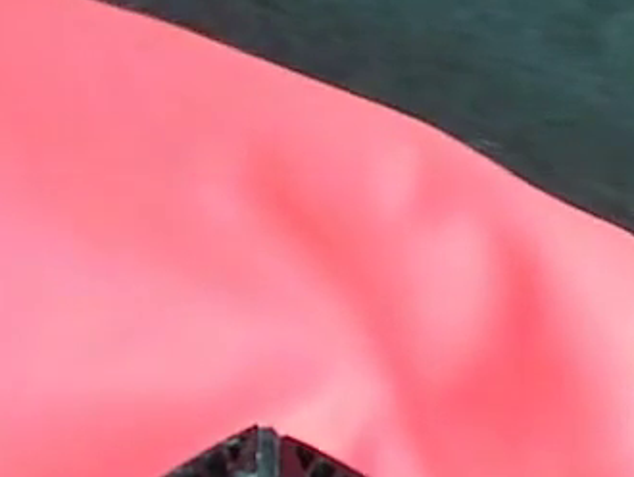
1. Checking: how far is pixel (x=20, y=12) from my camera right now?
142 millimeters
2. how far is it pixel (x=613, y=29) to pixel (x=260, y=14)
58 millimeters
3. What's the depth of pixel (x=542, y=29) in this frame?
148 millimeters
